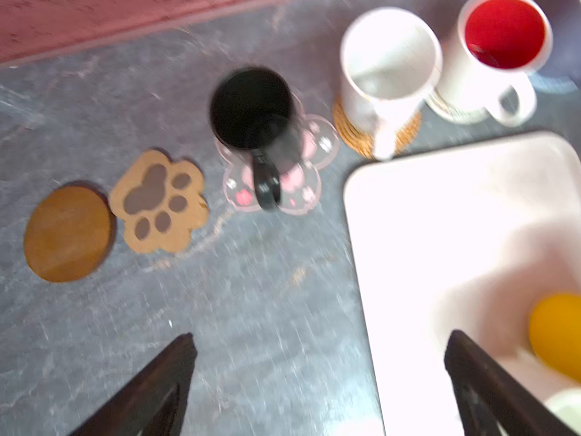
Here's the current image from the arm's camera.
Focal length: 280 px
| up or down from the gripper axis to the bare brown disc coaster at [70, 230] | down |
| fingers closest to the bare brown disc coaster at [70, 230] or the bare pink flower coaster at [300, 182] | the bare pink flower coaster |
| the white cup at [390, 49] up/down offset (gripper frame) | up: 80 millimetres |
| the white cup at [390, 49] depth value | 298 millimetres |
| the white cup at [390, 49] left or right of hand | right |
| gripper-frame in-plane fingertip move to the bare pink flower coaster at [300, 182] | left: 21 millimetres; down: 57 millimetres |
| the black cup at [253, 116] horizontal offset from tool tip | left: 75 millimetres |
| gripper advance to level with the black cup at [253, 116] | 269 millimetres |
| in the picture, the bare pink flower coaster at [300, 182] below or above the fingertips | above |
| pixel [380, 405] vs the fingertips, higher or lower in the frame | lower |
